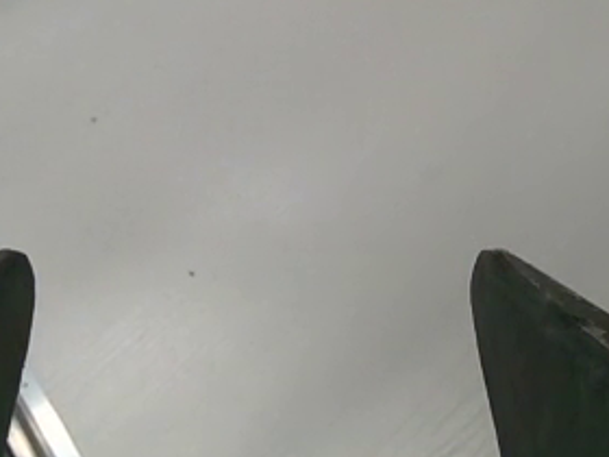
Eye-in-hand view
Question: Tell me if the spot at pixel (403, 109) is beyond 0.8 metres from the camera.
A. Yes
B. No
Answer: B.

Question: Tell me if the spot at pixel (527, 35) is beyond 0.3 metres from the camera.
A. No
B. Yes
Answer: B.

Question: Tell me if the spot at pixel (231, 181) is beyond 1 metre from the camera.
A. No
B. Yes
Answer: A.

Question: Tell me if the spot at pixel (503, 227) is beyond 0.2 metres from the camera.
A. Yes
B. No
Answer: A.

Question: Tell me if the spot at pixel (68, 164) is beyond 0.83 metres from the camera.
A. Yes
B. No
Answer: B.

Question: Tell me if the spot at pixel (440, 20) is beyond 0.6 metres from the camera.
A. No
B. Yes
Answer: A.

